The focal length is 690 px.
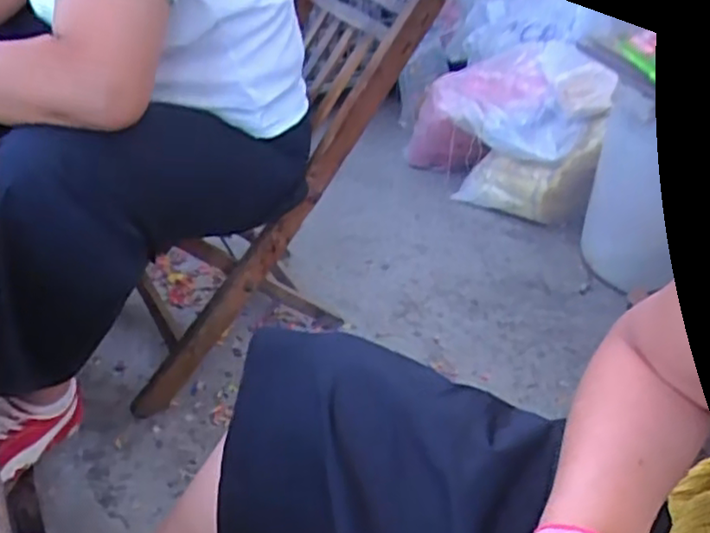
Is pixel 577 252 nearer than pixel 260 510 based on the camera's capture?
No

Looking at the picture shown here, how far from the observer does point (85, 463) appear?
42.22 inches

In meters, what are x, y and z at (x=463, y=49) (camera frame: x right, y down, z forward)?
(0.317, -0.635, 2.030)

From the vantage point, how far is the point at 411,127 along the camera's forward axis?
180.5 centimetres

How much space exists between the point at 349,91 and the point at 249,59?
188 mm

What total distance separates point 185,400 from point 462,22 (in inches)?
52.98

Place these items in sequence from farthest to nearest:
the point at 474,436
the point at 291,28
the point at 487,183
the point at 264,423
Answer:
1. the point at 487,183
2. the point at 291,28
3. the point at 264,423
4. the point at 474,436

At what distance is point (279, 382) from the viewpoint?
0.556m

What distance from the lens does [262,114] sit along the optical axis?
0.951 metres

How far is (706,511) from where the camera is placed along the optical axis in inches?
17.32

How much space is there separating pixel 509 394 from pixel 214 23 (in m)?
0.799

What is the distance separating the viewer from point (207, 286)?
1402 mm

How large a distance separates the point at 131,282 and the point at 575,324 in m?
0.911

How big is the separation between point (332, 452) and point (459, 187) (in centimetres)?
123.2

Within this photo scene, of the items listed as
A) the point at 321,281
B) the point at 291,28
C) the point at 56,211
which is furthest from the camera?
the point at 321,281

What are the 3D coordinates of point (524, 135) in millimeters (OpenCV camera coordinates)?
(368, -285, 1505)

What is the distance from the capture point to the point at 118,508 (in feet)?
3.339

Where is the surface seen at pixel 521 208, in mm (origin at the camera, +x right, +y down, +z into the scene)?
(383, -132, 1589)

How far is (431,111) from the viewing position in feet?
5.598

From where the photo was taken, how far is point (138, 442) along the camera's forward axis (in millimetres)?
1115

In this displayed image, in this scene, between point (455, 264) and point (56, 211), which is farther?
point (455, 264)

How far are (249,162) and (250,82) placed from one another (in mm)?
115

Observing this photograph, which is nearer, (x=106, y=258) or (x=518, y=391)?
(x=106, y=258)
